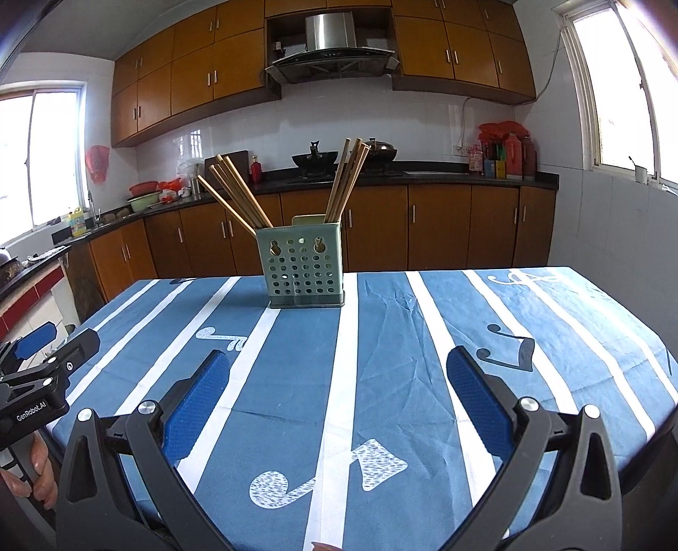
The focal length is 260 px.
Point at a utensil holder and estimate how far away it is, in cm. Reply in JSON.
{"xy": [300, 255], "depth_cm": 40.0}
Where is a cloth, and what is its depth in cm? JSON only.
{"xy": [337, 435], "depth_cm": 21.5}
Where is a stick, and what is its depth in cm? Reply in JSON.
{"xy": [344, 154], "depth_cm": 31.6}
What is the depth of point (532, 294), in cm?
41.5
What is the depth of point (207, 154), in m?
1.910
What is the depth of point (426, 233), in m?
1.539
